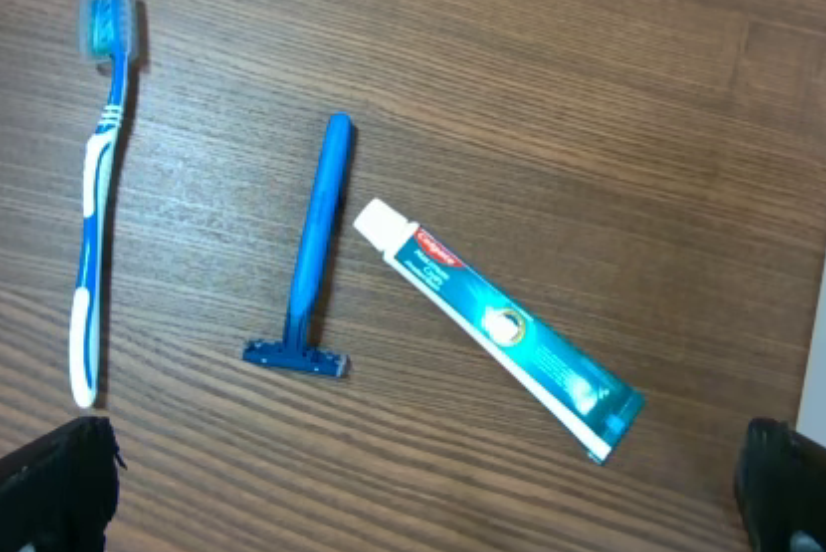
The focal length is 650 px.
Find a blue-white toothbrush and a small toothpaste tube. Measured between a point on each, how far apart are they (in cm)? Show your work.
Blue-white toothbrush: at (108, 40), depth: about 29.1 cm
Small toothpaste tube: at (586, 397), depth: about 26.8 cm
Difference in the image plane: about 26.1 cm
Depth difference = 29.1 - 26.8 = 2.3 cm
Straight-line distance = sqrt(difference in the image plane^2 + depth difference^2) = sqrt(26.1^2 + 2.3^2) = 26.2 cm
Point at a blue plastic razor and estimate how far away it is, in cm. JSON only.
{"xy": [281, 355], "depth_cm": 26.7}
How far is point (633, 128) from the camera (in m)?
0.299
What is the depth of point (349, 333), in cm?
28.0
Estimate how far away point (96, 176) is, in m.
0.282
